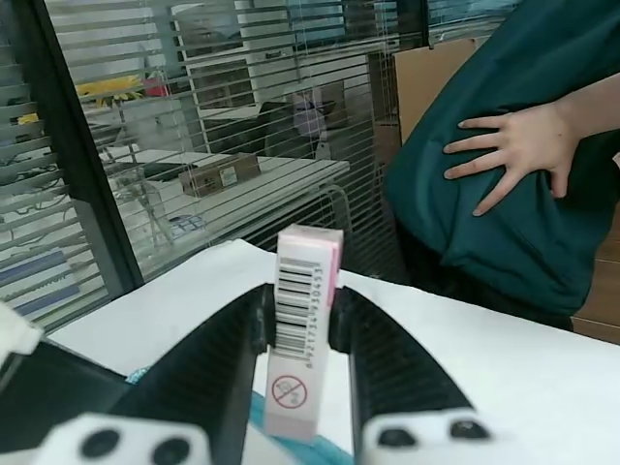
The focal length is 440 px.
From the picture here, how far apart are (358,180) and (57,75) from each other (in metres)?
0.700

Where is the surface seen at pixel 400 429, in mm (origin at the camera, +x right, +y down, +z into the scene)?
(16, 35, 76)

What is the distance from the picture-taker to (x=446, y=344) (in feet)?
1.490

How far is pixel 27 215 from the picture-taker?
0.625 m

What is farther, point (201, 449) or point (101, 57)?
point (101, 57)

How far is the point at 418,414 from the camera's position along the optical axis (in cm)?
8.0

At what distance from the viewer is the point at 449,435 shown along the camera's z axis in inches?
2.94

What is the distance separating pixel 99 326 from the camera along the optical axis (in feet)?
1.994

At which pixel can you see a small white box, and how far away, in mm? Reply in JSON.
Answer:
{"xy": [301, 319], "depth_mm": 130}

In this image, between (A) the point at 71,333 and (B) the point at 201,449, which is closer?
(B) the point at 201,449

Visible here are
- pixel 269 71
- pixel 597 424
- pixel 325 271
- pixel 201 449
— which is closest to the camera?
pixel 201 449

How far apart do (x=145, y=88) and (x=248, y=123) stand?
8.17 inches

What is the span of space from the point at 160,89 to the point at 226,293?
351 mm

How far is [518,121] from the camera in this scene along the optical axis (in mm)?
563

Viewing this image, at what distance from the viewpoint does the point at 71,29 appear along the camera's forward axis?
61.4 cm

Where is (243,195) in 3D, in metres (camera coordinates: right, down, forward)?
(-0.122, -0.062, 0.872)

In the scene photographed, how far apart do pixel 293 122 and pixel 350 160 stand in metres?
0.206

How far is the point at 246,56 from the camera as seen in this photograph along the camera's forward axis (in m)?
0.814
